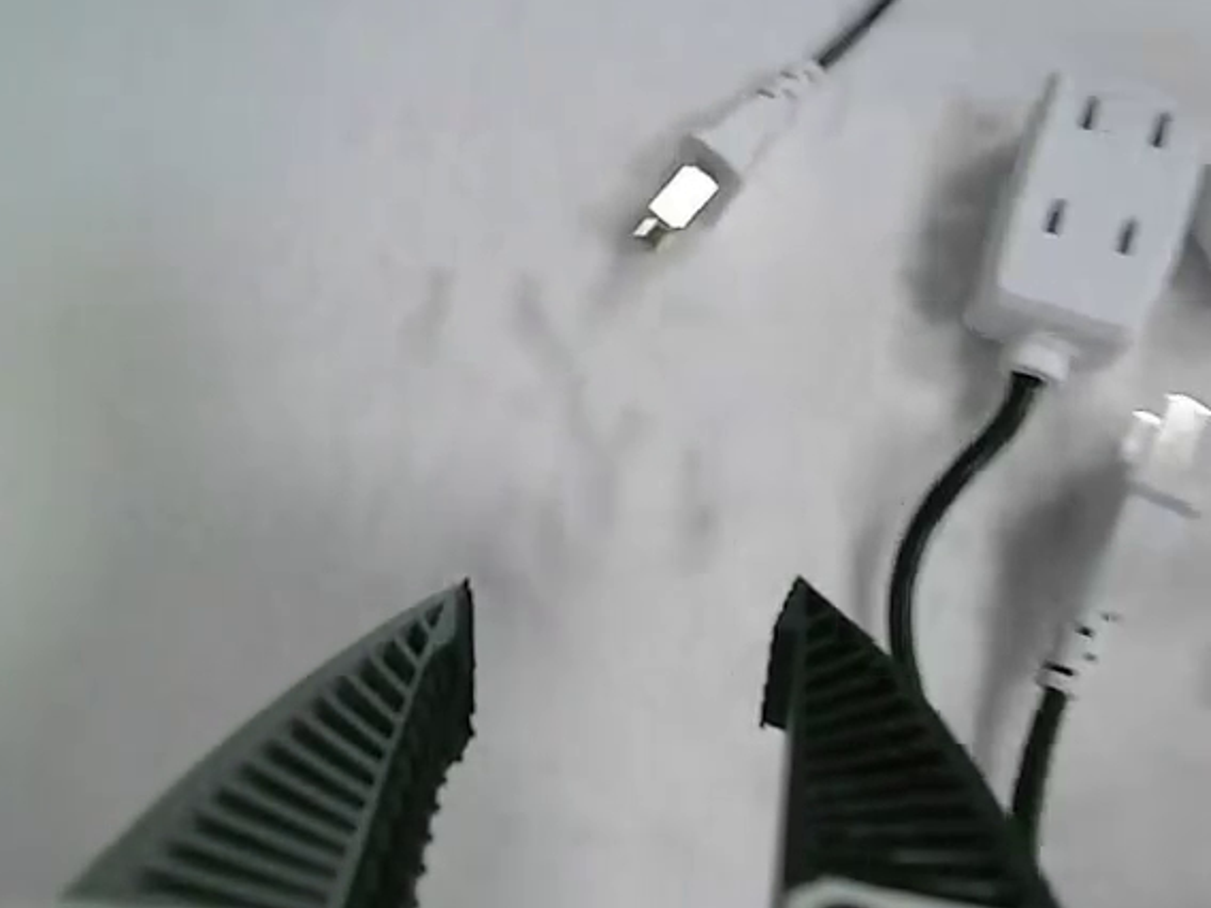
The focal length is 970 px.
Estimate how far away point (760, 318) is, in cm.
17.0
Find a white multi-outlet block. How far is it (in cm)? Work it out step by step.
Location: (1094, 214)
Edge pixels: (1038, 369), (1142, 87)
Span in pixels = sqrt((1142 - 1038)^2 + (369 - 87)^2) = 301 px
Real span ≈ 4.8 cm
Depth = focal length * real span / span in pixels = 970 * 4.8 / 301 = 15.5 cm
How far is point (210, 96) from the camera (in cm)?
19.5
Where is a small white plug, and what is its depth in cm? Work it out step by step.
Location: (725, 150)
Edge pixels: (644, 243), (797, 66)
Span in pixels = sqrt((797 - 644)^2 + (243 - 66)^2) = 234 px
Real span ≈ 4.2 cm
Depth = focal length * real span / span in pixels = 970 * 4.2 / 234 = 17.4 cm
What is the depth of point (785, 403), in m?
0.17
